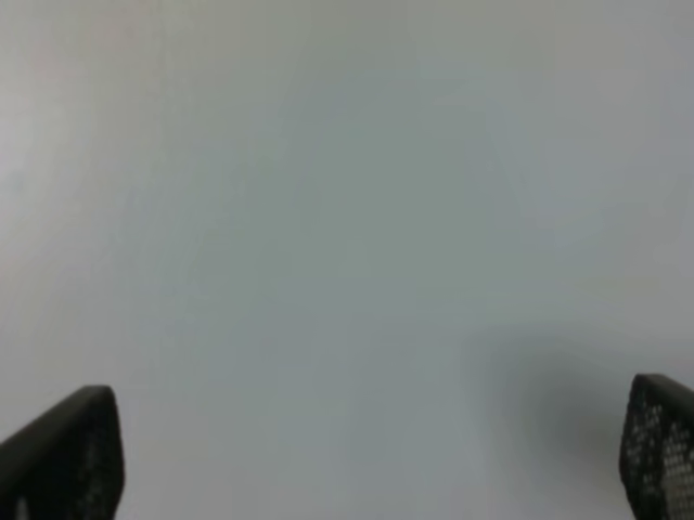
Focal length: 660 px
(1) Give me the range from the camera to the spot at <641, 263>. Measure in inches. Answer in a sentence.
Solution: In this image, the depth of the spot at <641, 263> is roughly 11.3 in.
(2) In this picture, how far from the camera is the spot at <537, 131>? Measure in inches. Answer in a sentence.
Solution: The distance from the camera to the spot at <537, 131> comes out to 11.2 in.
(3) Tell me the distance from the camera to the spot at <634, 308>. Measure in inches. Answer in a sentence.
Solution: The distance from the camera to the spot at <634, 308> comes out to 11.3 in.
(4) Work out how far the spot at <177, 85> is from the camera's viewpoint. Measure in inches. Answer in a sentence.
Solution: In camera coordinates, the spot at <177, 85> has a depth of 11.0 in.
(5) Give the 3D distance separating the spot at <235, 356> and the spot at <213, 246>. Measure in inches. Answer in a sentence.
Solution: The estimated distance from the spot at <213, 246> to the spot at <235, 356> is 1.9 in.
(6) How much distance separates the camera from the spot at <213, 246>? Measure in inches. Answer in a sentence.
Solution: Measured from the camera, the spot at <213, 246> is 11.2 in away.
(7) I need the actual distance from the spot at <537, 131> to the spot at <634, 308>, not the on-screen one. Measure in inches. Answer in a sentence.
Solution: The spot at <537, 131> and the spot at <634, 308> sit about 3.4 in from each other.
(8) Tell me the distance from the camera to the spot at <177, 247>. Measure in inches. Answer in a sentence.
Solution: The camera is separated from the spot at <177, 247> by 11.2 in.
